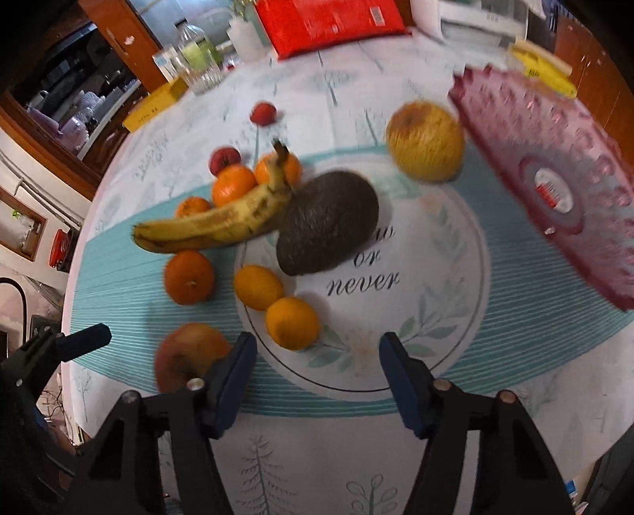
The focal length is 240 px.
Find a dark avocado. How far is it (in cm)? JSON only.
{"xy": [331, 215], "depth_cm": 14.0}
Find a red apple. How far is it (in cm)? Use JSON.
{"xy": [225, 156], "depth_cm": 21.5}
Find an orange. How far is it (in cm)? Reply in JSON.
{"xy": [188, 274], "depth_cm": 16.4}
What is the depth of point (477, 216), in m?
0.164
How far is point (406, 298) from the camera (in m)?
0.159
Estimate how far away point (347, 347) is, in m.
0.158
